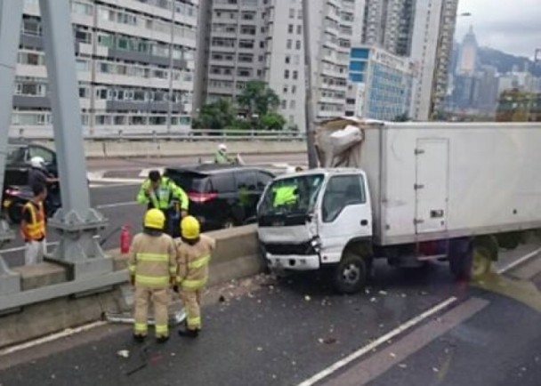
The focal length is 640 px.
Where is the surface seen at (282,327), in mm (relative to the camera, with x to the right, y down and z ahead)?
(156, 1755, 8328)

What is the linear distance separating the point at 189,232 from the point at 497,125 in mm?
6672

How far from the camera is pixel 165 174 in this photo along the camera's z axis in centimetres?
1341

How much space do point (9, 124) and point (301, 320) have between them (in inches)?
175

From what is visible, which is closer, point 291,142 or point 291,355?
point 291,355

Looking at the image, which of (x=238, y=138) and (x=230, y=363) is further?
(x=238, y=138)

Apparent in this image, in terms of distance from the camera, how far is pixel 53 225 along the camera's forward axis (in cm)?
794

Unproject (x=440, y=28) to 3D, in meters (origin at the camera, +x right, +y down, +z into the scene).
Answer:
(12.27, -11.89, 46.31)

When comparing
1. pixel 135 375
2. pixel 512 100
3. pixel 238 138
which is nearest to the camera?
pixel 135 375

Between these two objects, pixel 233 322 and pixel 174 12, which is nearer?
pixel 233 322

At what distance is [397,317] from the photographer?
29.7 feet

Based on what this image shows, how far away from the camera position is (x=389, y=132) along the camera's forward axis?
1021cm

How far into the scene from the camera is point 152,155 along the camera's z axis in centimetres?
3181

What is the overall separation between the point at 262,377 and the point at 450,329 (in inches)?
125

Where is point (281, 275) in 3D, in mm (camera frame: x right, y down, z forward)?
(192, 1419, 11031)

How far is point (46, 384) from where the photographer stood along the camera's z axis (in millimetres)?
6168

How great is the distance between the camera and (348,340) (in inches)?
314

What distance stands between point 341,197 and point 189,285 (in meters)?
3.26

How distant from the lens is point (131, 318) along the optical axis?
8070 mm

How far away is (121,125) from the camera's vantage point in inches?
2931

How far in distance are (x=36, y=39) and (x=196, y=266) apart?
5752 cm

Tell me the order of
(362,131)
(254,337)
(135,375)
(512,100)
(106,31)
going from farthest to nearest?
(106,31) > (512,100) > (362,131) > (254,337) > (135,375)

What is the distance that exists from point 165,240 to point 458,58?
1106 inches
